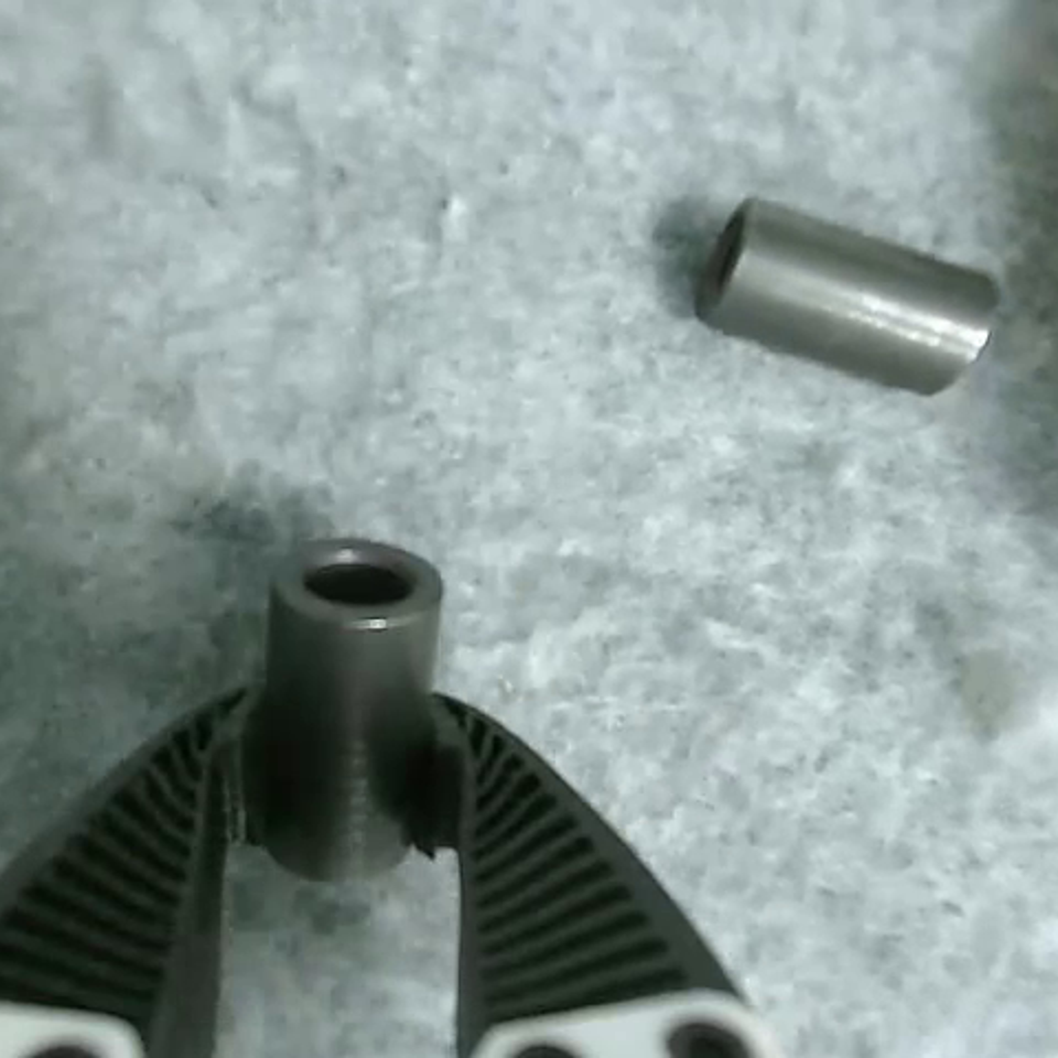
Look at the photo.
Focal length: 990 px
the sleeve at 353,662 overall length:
3.6 centimetres
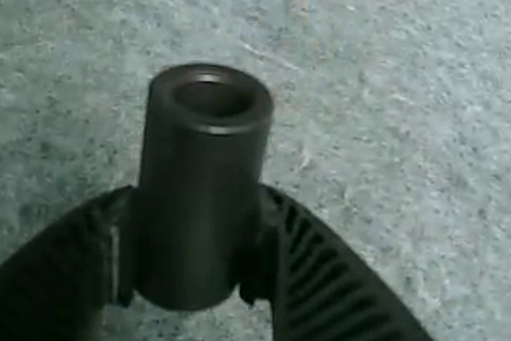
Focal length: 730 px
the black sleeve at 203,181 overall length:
4.2 centimetres
